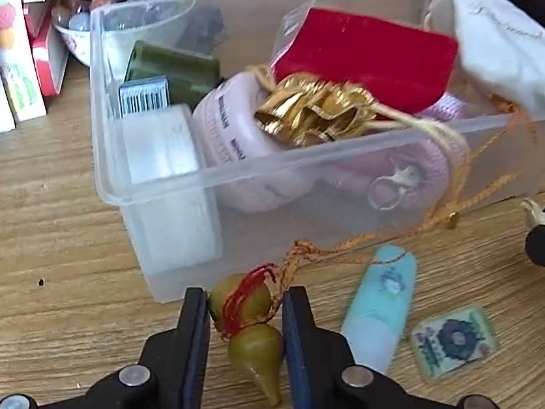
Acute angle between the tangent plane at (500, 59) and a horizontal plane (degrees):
24
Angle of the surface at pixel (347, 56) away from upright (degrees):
78
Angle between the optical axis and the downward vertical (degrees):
43
